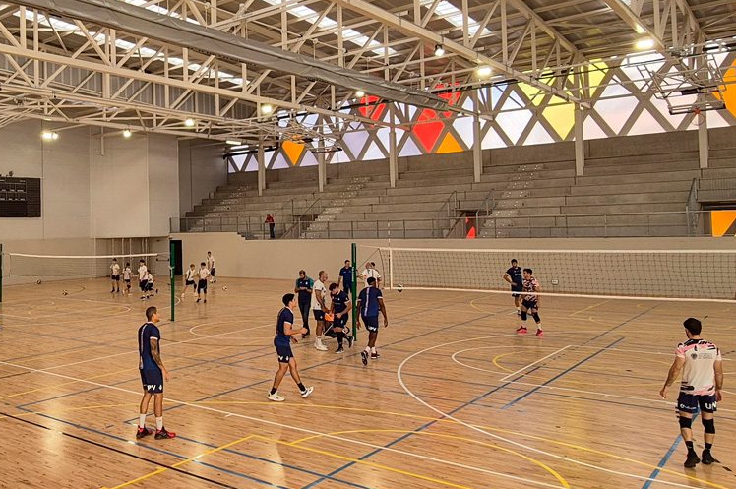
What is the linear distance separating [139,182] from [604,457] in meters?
34.2

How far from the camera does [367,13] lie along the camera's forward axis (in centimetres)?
1400

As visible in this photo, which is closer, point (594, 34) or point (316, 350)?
point (316, 350)

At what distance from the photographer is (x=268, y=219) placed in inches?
1437

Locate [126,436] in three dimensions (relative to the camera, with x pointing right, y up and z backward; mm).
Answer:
(-3585, -2836, -8779)

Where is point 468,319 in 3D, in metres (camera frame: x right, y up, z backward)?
(3.22, -2.46, -20.34)

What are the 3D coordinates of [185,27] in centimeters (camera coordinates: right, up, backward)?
(-395, 466, -1296)

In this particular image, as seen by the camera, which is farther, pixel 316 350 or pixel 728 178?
pixel 728 178

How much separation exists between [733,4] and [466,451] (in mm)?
21931

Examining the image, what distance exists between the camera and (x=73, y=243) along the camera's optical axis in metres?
36.0

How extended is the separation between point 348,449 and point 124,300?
819 inches

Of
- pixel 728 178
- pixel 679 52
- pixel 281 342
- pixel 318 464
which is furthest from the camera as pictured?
pixel 728 178

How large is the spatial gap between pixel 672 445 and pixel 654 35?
12.2m

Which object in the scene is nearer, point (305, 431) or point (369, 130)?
point (305, 431)

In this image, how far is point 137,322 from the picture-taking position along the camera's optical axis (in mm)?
19994

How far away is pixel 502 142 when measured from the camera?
36141 millimetres

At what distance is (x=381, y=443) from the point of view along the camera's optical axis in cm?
857

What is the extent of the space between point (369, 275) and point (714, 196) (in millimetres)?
19938

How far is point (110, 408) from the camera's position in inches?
401

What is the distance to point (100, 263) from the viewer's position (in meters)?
38.0

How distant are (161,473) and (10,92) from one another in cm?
2294

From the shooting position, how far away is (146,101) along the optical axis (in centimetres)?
3067

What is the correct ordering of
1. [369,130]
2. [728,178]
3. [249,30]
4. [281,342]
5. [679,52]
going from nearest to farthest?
1. [281,342]
2. [679,52]
3. [249,30]
4. [728,178]
5. [369,130]
